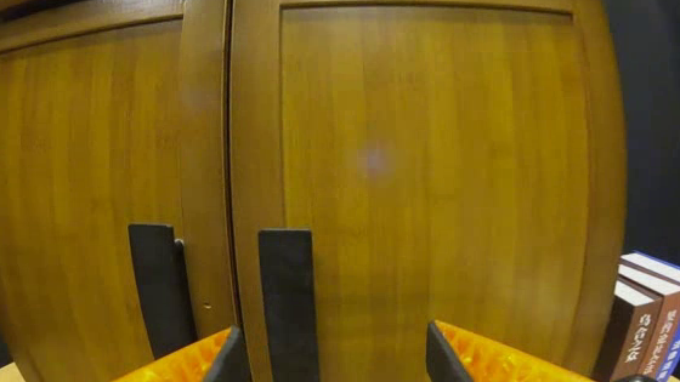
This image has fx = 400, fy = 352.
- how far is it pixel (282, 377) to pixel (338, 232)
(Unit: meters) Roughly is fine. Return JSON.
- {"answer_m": 0.12}
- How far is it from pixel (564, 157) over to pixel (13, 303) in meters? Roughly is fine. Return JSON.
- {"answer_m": 0.50}
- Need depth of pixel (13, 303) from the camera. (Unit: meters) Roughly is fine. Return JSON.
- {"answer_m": 0.27}
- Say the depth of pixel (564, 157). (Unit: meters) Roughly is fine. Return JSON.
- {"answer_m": 0.24}
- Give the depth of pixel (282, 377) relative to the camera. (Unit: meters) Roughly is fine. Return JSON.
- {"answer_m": 0.23}
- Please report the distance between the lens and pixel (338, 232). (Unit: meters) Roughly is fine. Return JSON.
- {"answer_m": 0.25}
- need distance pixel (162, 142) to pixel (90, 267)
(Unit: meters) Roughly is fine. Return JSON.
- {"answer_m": 0.13}
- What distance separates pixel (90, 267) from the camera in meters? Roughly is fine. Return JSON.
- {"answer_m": 0.26}
